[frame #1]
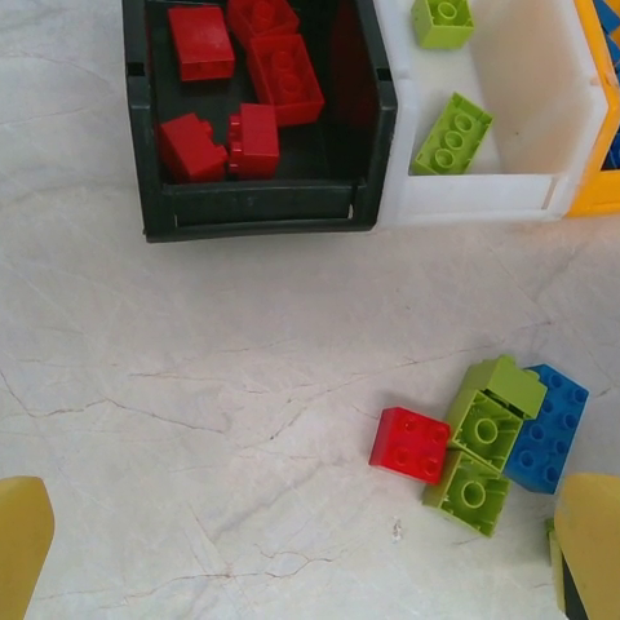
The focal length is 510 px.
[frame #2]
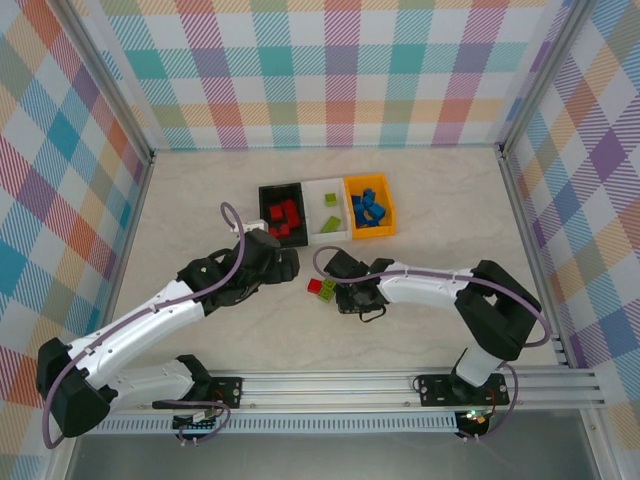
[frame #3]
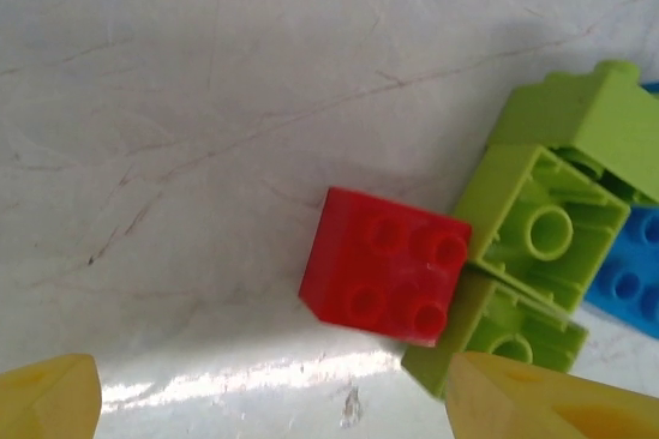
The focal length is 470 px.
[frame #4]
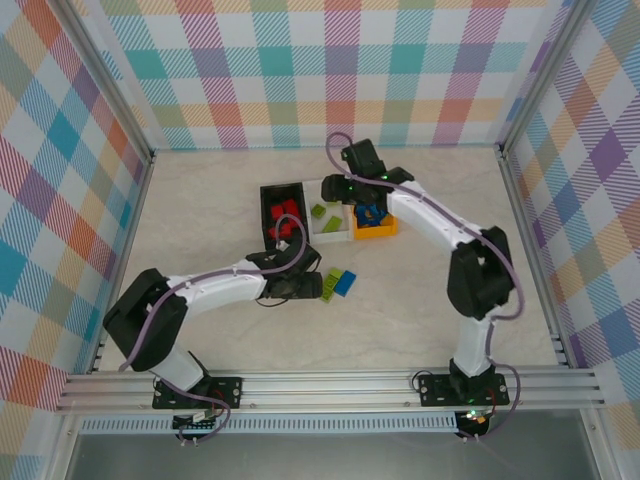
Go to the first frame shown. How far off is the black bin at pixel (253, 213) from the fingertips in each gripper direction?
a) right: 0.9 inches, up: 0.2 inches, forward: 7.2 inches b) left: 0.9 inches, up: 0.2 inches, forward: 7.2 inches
b)
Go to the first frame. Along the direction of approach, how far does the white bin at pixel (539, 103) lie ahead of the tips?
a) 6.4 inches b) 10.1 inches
b)
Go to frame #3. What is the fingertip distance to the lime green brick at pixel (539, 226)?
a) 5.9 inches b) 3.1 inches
b)
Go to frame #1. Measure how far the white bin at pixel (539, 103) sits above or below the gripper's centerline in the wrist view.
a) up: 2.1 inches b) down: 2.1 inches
a)
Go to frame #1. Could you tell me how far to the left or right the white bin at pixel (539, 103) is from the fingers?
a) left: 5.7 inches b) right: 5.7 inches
b)
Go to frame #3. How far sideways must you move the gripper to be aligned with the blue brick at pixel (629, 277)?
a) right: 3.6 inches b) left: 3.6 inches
a)
